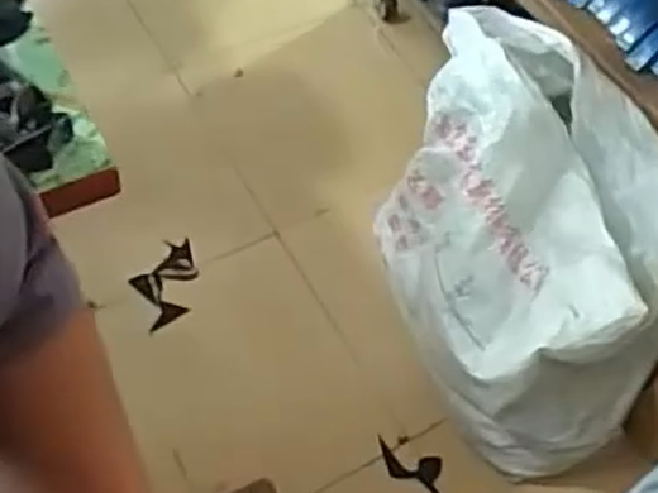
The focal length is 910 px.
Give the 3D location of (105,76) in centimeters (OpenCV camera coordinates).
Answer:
(-43.8, -33.4, 178.7)

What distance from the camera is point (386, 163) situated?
1.827 metres

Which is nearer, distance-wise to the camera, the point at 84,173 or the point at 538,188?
the point at 84,173

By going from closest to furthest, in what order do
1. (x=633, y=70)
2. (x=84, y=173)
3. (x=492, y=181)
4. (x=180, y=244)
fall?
1. (x=84, y=173)
2. (x=492, y=181)
3. (x=633, y=70)
4. (x=180, y=244)

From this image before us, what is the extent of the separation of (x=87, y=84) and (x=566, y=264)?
982 mm

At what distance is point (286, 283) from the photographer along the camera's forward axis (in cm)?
181.6

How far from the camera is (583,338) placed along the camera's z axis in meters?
1.327

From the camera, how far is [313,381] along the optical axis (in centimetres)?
182.5

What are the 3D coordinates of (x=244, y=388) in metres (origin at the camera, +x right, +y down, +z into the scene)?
(-0.167, 0.283, 1.832)

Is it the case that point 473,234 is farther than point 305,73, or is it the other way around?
point 305,73

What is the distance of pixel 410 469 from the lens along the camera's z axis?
159.4cm

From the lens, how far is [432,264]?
1469 mm

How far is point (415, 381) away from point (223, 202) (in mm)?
516

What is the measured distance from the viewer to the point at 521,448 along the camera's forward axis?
1.546 meters

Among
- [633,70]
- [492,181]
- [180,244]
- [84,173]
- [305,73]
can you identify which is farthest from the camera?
[305,73]

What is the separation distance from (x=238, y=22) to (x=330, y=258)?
26.65 inches

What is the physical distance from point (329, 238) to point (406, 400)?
35.2cm

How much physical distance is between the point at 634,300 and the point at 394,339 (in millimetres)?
576

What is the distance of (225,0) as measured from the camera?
84.20 inches

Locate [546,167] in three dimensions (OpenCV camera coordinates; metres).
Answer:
(0.344, -0.126, 1.437)

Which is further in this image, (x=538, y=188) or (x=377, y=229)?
(x=377, y=229)

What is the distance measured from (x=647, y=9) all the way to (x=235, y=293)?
943 mm

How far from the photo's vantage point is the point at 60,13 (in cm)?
178.9
